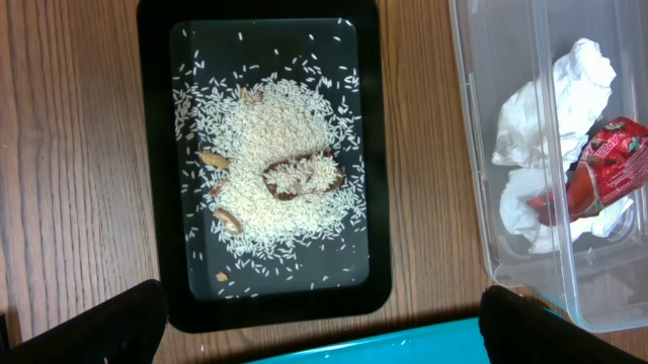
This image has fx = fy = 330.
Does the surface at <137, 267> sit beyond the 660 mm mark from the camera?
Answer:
no
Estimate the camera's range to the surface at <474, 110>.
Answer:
319 mm
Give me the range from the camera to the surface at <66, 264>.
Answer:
282 mm
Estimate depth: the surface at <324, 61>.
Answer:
299 mm
